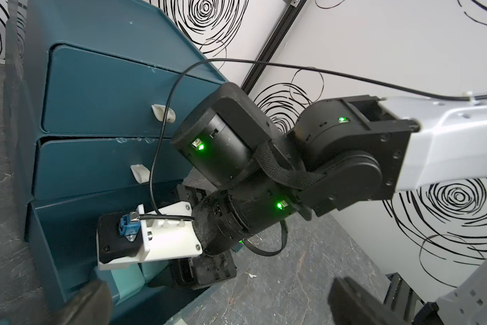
As shown by the wrist cam, the gripper reaches the drawer located at 102,92 in aim by moving up.
To center on the drawer located at 102,92, the arm must translate left.
The remaining forward travel before the fingers are even with the drawer located at 102,92 is 12.9 cm.
